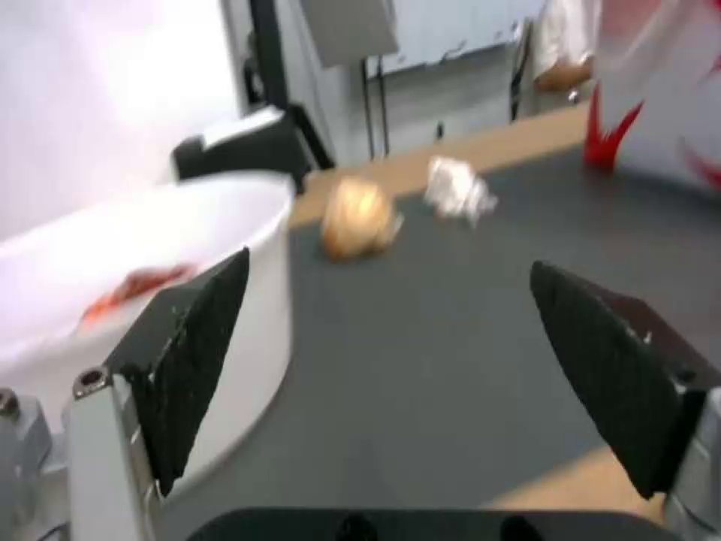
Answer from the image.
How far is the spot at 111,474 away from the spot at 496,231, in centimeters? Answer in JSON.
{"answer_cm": 38}

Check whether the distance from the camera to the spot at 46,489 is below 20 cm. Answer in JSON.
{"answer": true}

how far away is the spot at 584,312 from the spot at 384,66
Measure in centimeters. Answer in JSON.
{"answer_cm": 317}

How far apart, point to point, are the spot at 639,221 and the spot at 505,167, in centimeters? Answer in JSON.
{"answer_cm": 24}

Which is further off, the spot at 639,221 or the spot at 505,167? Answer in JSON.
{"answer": "spot at 505,167"}

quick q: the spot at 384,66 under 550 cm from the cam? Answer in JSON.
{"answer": true}

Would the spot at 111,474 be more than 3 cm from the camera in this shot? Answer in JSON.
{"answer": true}

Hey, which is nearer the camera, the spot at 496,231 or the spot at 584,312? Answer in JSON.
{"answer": "spot at 584,312"}

